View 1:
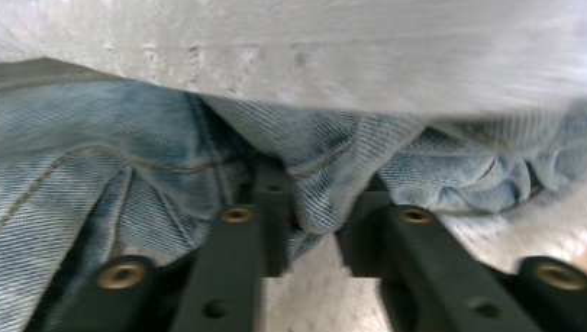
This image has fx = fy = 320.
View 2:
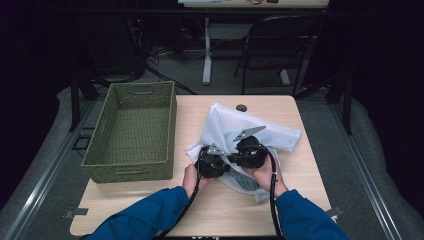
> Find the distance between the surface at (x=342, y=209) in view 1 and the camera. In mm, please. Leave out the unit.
88
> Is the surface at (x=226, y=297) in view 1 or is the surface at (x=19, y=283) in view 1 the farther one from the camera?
surface at (x=19, y=283) in view 1
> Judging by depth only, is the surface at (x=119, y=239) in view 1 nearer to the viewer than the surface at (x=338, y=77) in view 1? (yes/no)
No
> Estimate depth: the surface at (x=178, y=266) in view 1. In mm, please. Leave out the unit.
65
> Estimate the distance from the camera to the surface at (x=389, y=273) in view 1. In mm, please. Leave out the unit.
76
